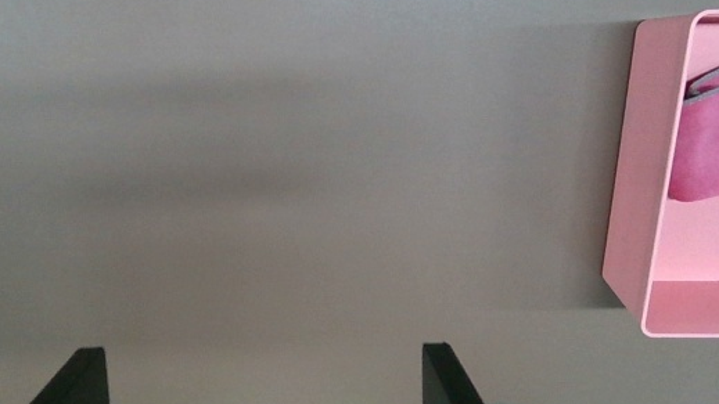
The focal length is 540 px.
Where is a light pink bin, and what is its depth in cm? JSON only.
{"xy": [673, 256], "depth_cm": 61.6}
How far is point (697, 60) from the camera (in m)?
0.558
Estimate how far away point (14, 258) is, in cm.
65.2
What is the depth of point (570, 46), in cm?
56.3
